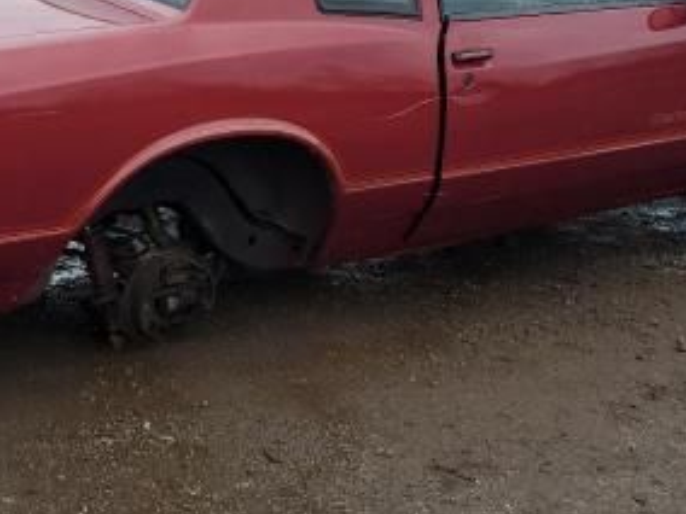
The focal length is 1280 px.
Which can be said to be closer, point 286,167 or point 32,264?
point 32,264

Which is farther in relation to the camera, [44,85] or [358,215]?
[358,215]

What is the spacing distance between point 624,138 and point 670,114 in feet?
0.77

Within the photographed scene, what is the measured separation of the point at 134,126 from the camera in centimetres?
306

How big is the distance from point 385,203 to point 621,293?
1.35 meters

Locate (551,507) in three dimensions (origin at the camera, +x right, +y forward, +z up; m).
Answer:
(0.49, 3.14, -0.59)

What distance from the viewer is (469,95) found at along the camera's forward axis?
3742mm

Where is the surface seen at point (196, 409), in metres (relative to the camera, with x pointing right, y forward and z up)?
(-0.39, 3.44, -0.41)

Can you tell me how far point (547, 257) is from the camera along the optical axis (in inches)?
196

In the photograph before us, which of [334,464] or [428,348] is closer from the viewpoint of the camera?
[334,464]

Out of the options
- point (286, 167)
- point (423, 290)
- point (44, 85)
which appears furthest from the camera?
point (423, 290)

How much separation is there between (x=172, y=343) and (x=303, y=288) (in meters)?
0.73

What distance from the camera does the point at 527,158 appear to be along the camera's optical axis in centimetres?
396

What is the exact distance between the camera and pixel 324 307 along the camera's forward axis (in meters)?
4.27

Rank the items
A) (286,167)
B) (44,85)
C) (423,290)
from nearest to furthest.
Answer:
1. (44,85)
2. (286,167)
3. (423,290)

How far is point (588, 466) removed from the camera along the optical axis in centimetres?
336

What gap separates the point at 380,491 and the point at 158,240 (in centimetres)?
91

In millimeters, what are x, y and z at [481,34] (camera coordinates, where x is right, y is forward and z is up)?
(408, 3772, 654)

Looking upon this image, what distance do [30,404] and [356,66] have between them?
4.14 ft

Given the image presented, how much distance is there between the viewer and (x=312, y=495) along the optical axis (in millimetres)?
3086

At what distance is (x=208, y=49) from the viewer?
10.5ft

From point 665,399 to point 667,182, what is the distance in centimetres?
106

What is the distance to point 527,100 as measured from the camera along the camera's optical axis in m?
3.89
